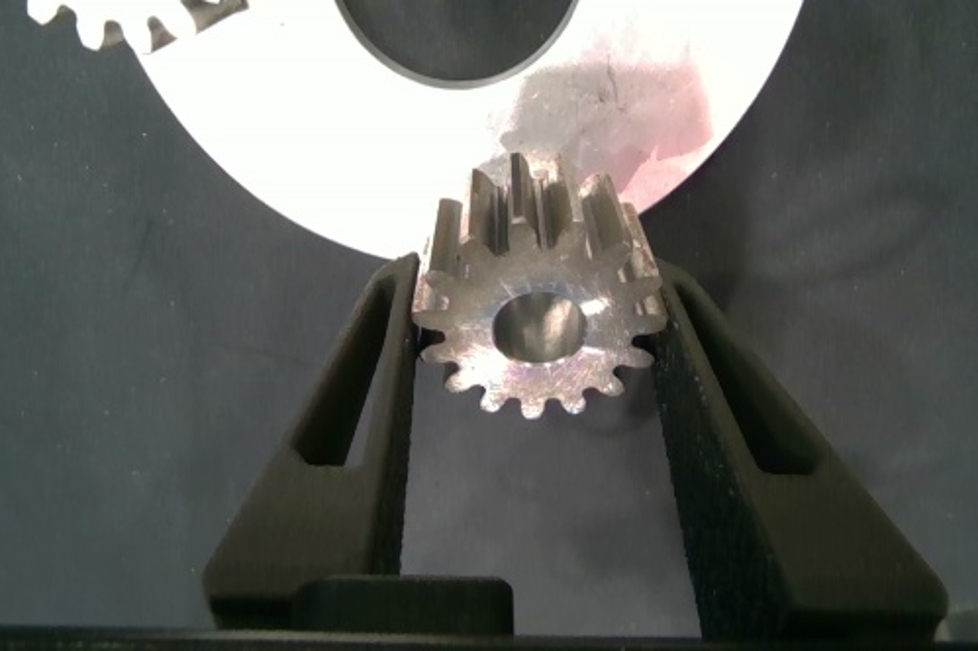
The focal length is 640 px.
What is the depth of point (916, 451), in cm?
20.8
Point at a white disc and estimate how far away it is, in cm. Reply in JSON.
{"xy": [347, 140], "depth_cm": 14.5}
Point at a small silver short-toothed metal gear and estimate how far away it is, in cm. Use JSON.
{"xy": [539, 304], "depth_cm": 11.1}
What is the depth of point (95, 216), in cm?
16.2
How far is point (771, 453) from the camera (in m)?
0.09
